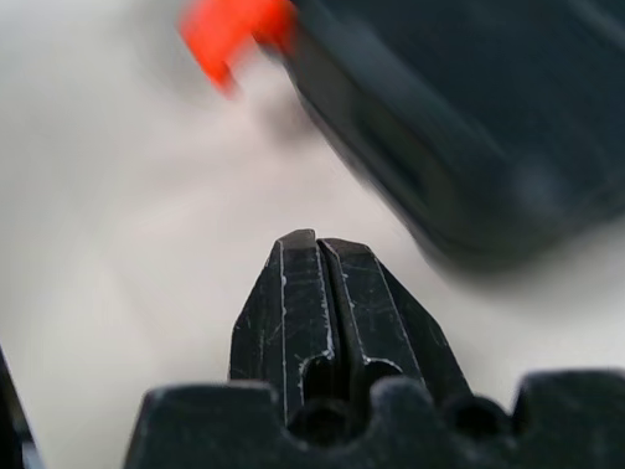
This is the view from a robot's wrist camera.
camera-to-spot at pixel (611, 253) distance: 158 millimetres
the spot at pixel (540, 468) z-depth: 52 millimetres
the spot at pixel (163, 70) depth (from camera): 210 millimetres
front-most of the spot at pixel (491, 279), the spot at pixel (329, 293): The spot at pixel (329, 293)
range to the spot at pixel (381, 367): 63 millimetres
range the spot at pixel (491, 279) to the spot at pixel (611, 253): 38 millimetres
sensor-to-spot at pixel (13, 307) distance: 180 millimetres
